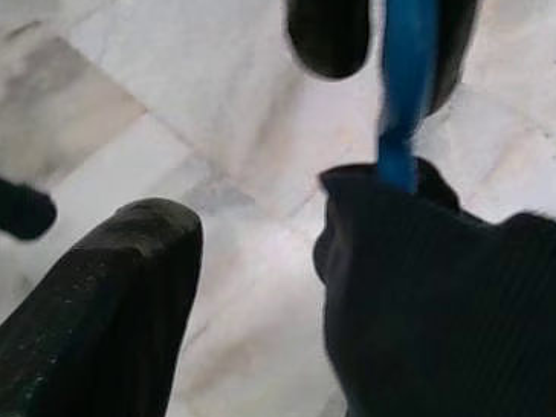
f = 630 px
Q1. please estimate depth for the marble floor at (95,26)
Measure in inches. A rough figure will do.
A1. roughly 41 inches

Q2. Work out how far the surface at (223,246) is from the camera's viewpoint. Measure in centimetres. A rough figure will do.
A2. roughly 89 centimetres

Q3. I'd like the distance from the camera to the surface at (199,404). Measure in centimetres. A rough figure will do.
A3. roughly 84 centimetres

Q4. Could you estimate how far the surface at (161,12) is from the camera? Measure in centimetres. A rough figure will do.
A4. roughly 102 centimetres

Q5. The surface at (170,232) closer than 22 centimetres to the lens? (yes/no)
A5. yes

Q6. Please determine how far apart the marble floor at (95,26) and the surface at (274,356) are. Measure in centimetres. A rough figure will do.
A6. roughly 62 centimetres

